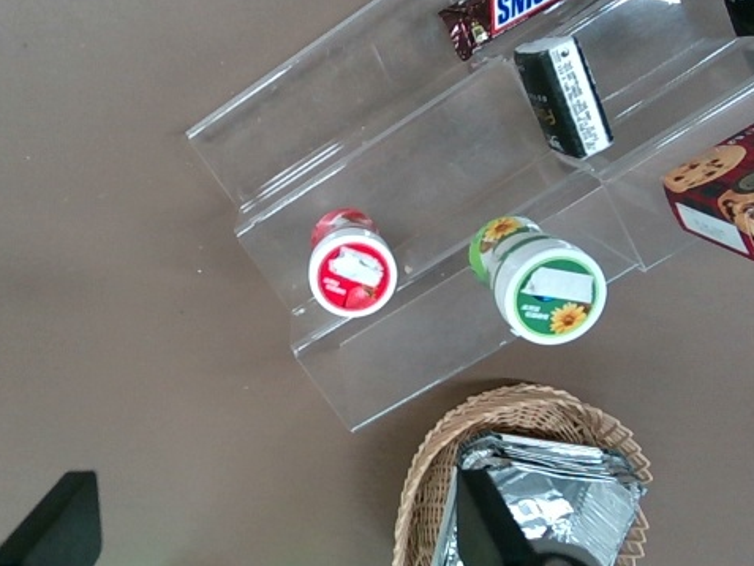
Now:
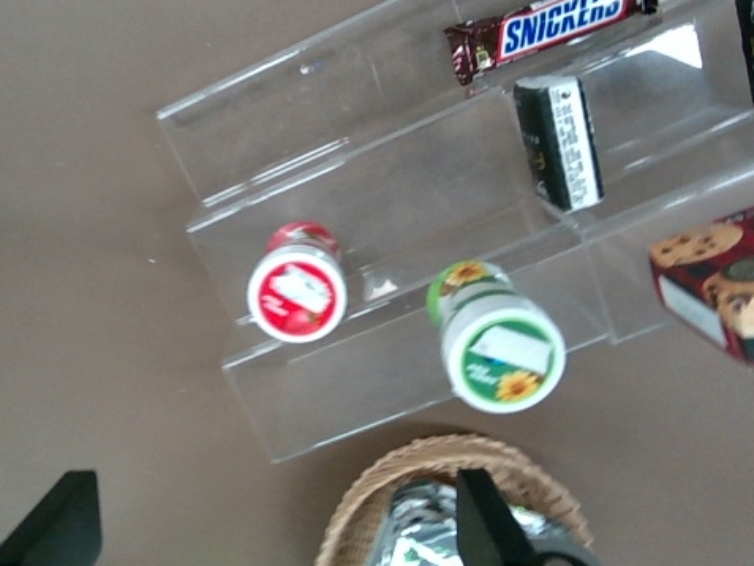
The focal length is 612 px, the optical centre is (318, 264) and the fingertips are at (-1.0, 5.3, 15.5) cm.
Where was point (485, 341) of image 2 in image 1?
[533, 282]
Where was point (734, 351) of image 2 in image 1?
out of view
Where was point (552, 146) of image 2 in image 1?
[559, 101]
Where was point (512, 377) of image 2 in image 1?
[563, 310]
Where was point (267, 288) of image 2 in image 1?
[326, 271]
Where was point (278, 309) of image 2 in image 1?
[338, 288]
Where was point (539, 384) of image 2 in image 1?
[587, 313]
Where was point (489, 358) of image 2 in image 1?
[539, 296]
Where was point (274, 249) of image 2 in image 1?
[322, 237]
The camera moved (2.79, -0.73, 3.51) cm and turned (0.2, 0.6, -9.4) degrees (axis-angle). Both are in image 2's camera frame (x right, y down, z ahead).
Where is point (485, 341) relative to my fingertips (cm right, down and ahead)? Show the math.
Same point in image 1: (533, 282)
Lens distortion: small
With the camera's turn undone = (533, 282) rotated by (-0.2, -0.6, 9.4) degrees = (520, 318)
Disparity in x = 520 − 485 = 35 px
Pixels from centre = 520 − 318 = 202 px
Depth = (focal length × move right − pixels from centre × move ahead) / disparity = (612 × 2.79 − 202 × 3.51) / 35 = (1707.48 − 709.02) / 35 = 998.46 / 35 = 28.5 cm
Right of the camera = (x − centre x) × depth / focal length = (485 − 318) × 28.5 / 612 = 7.8 cm
Down from the camera = (y − centre y) × depth / focal length = (341 − 264) × 28.5 / 612 = 3.6 cm
From the fingertips = (right, down, depth) − fingertips = (7.8, 3.6, 28.5) − (-1.0, 5.3, 15.5) = (8.8, -1.7, 13.0) cm
Would closing now pinch that exact spot? no
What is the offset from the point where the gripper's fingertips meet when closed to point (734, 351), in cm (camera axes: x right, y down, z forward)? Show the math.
Same point in image 1: out of view, so can't triangulate
Depth by eye ≈ 28.8 cm
Right of the camera ≈ 19.8 cm
Down from the camera ≈ 4.1 cm
From the fingertips = (right, down, depth) − fingertips = (19.8, 4.1, 28.8) − (-1.0, 5.3, 15.5) = (20.8, -1.2, 13.3) cm
Would closing now pinch that exact spot? no
